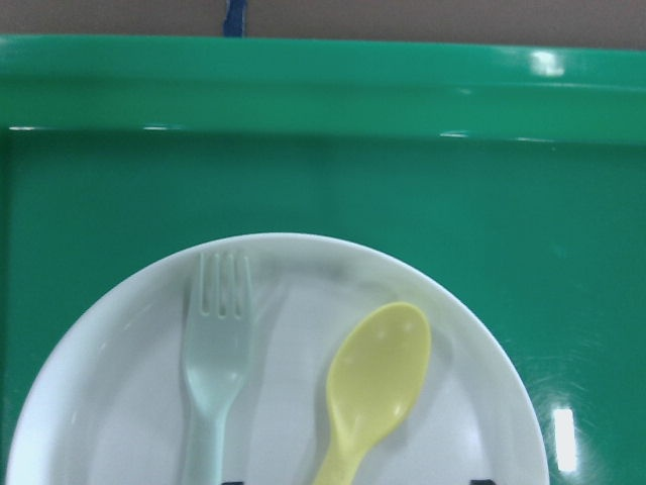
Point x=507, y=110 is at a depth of seventeen centimetres.
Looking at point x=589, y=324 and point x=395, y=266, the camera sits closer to point x=395, y=266.
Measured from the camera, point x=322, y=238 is sixteen centimetres away.
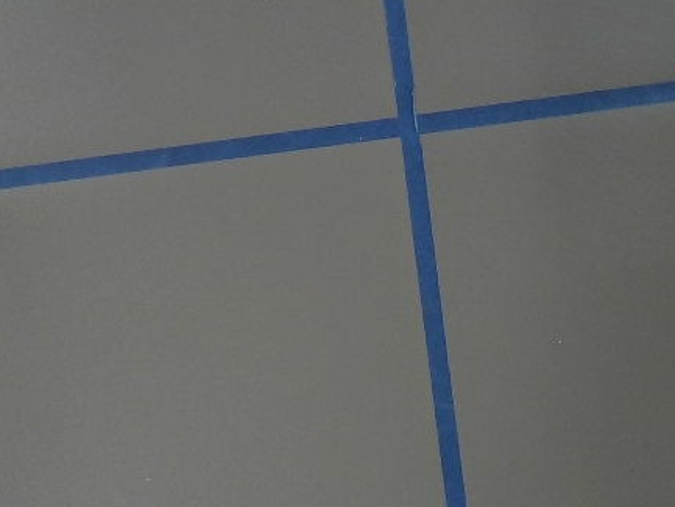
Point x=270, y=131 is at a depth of thirty-six centimetres.
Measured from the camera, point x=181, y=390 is thirty-six centimetres away.
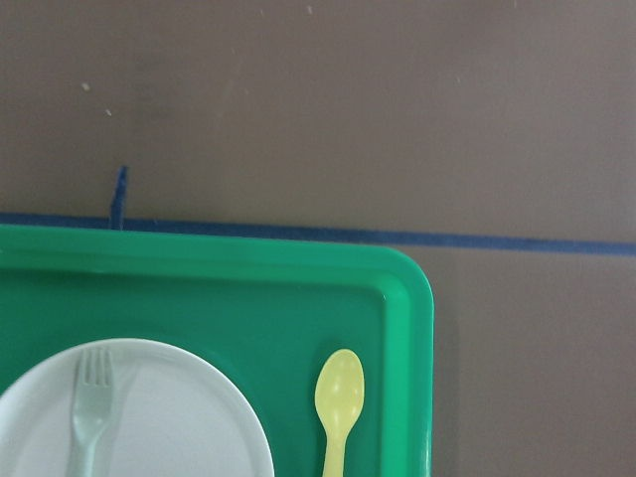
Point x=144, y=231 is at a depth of thirty-two centimetres.
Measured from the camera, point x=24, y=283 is thirty centimetres away.
